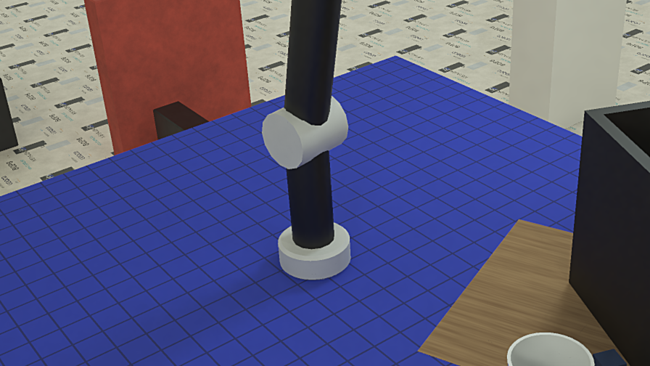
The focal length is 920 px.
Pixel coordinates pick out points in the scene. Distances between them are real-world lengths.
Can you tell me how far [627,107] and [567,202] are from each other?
27.9 centimetres

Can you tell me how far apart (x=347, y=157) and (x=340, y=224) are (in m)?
0.18

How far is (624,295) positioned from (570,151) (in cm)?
43.6

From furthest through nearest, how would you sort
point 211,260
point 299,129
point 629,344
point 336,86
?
point 336,86, point 211,260, point 299,129, point 629,344

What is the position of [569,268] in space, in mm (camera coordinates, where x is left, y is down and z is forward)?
(-289, 100, 1090)

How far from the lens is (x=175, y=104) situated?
9.404ft

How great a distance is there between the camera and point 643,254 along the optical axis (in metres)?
0.88

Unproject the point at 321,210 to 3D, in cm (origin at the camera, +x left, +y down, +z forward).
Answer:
(0.5, 3.2, 107.1)

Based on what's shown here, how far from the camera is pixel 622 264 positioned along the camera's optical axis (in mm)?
923

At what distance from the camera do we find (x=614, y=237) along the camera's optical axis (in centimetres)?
93.1

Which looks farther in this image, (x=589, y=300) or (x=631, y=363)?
(x=589, y=300)

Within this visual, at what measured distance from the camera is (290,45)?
0.96 m

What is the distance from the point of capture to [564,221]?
3.863 ft

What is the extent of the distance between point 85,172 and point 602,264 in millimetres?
762

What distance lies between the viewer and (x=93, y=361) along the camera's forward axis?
997mm

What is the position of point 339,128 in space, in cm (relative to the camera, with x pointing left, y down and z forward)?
(-1.7, -6.0, 103.4)

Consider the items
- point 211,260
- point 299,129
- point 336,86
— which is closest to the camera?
point 299,129

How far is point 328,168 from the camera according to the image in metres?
1.06

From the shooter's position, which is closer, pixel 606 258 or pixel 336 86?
pixel 606 258

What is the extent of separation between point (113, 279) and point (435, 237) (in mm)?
401

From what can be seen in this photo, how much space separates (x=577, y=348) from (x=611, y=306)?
146mm

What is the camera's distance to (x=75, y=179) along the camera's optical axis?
4.421ft

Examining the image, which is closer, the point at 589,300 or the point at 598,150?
the point at 598,150
